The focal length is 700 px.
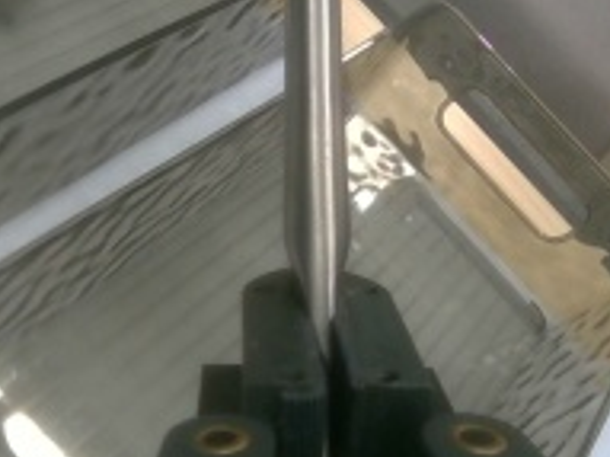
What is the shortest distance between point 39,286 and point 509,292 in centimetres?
24.3

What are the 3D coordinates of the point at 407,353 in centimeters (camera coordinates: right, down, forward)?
(1.2, 1.5, 8.3)

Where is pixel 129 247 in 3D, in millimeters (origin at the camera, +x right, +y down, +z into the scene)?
(-61, 7, 237)

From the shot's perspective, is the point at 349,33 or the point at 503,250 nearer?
the point at 503,250

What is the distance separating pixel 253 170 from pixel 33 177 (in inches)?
3.97

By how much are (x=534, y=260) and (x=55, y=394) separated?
236 mm

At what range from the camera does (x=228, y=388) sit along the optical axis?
0.085m

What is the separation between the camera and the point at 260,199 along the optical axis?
30.6 centimetres

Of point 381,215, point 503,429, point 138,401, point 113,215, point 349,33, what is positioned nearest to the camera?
point 503,429

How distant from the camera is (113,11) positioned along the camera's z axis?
1.036ft

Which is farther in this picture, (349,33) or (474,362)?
(349,33)

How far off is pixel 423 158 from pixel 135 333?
179 millimetres

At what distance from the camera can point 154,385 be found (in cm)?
24.2

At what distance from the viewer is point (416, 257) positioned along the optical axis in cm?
33.7

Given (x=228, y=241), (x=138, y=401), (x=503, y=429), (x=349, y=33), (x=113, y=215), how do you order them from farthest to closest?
(x=349, y=33), (x=228, y=241), (x=138, y=401), (x=113, y=215), (x=503, y=429)

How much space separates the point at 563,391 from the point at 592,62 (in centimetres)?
156.4

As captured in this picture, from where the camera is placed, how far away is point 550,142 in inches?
12.50

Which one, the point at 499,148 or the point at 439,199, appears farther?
the point at 439,199

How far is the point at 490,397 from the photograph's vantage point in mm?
318

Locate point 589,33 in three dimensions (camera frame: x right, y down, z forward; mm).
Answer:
(632, -433, 1643)

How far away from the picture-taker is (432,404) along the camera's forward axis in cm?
7.7

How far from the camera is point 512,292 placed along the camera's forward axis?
0.356m

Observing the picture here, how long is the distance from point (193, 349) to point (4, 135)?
0.107 m
